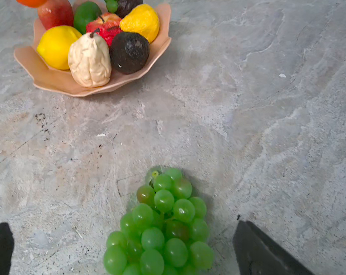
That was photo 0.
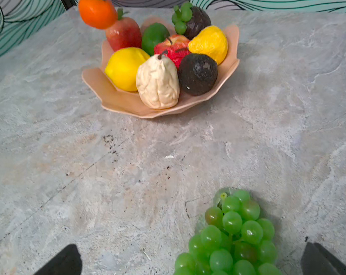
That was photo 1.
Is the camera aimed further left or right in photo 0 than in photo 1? right
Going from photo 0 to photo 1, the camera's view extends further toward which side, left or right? left
